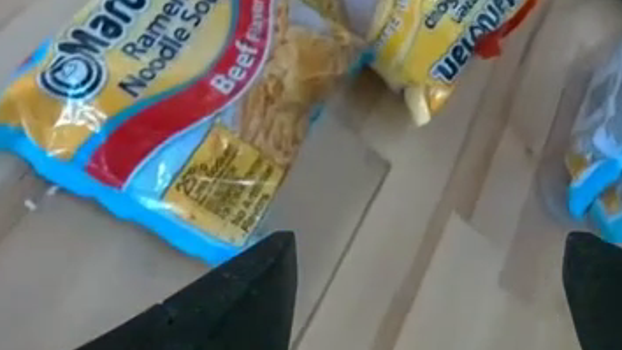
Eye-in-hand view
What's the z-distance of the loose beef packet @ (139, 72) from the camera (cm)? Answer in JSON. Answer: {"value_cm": 23}
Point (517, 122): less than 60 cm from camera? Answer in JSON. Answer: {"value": true}
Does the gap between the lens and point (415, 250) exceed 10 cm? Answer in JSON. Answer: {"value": true}
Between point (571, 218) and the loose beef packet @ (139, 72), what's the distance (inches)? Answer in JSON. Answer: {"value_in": 11}
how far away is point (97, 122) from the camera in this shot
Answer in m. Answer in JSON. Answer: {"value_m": 0.22}
